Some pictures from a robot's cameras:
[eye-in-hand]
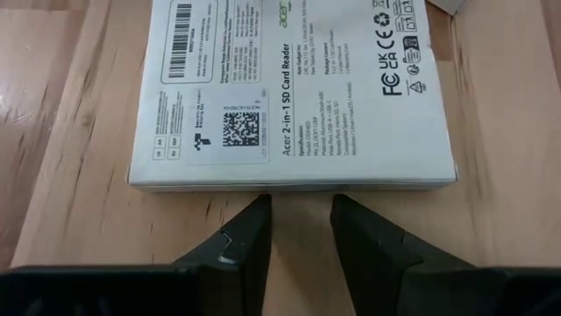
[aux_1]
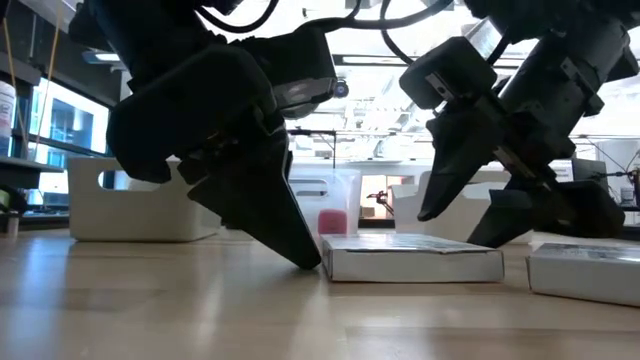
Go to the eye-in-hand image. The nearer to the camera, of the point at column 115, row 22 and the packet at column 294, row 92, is the packet at column 294, row 92.
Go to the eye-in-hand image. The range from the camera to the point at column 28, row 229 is 10.9 centimetres.
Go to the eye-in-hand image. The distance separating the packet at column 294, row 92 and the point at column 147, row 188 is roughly 6.3 centimetres.
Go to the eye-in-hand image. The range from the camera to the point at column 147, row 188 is 10.1 centimetres.
